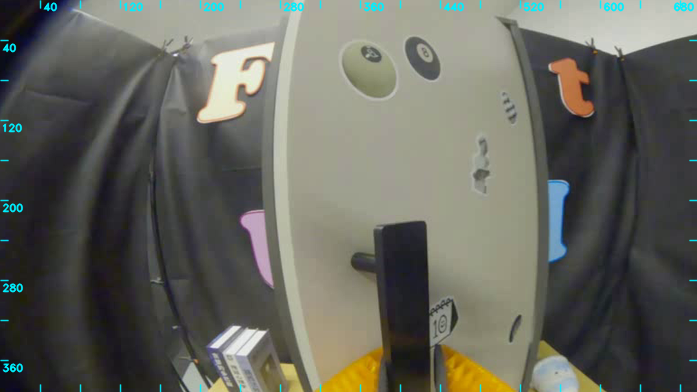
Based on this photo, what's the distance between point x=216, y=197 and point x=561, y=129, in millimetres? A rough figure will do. 1115
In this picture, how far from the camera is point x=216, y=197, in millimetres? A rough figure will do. 848
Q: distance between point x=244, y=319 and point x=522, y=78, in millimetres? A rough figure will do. 989
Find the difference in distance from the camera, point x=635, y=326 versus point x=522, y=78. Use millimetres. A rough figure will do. 266
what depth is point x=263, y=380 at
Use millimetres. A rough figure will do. 565
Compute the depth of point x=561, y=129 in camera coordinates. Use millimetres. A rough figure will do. 768
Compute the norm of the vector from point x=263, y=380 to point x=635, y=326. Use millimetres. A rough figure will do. 1334
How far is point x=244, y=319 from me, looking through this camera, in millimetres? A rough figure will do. 824
